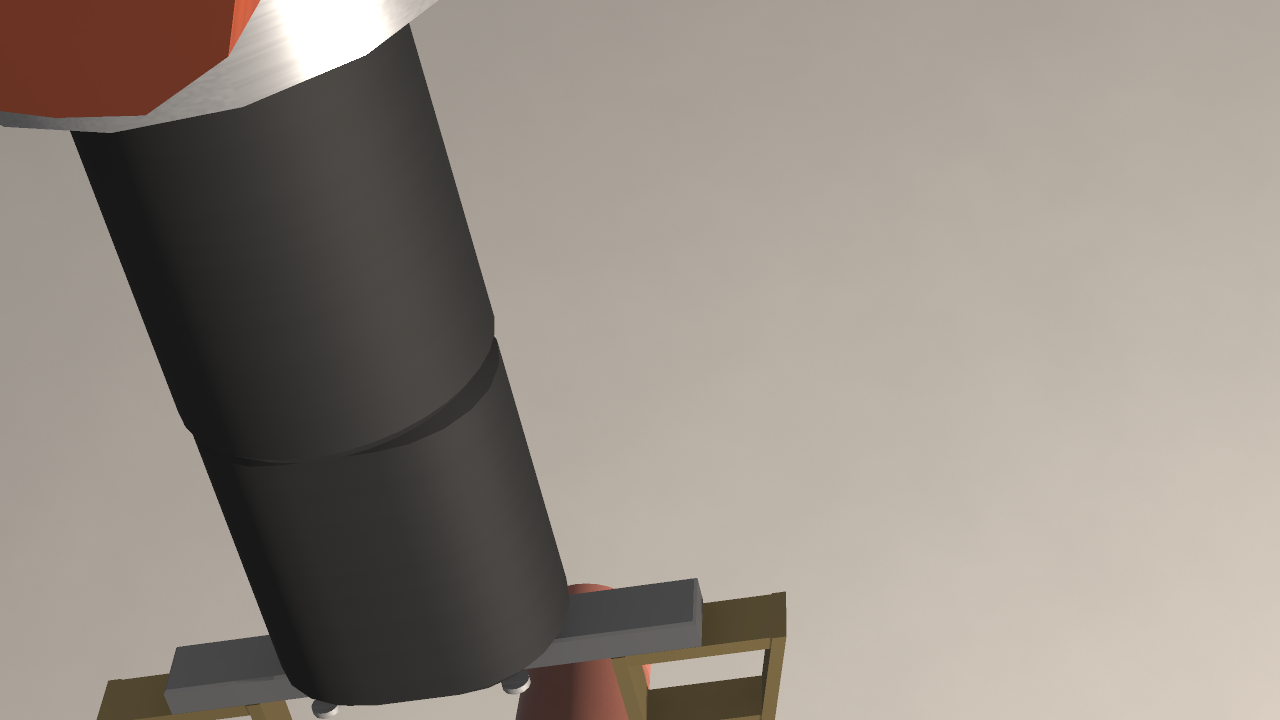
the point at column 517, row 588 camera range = 44 cm
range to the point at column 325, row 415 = 40 cm
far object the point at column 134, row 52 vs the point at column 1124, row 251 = the point at column 1124, row 251
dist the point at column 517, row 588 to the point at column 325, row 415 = 5 cm
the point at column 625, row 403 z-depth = 103 cm
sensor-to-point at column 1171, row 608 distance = 98 cm
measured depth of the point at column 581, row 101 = 111 cm
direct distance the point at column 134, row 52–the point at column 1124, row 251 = 78 cm
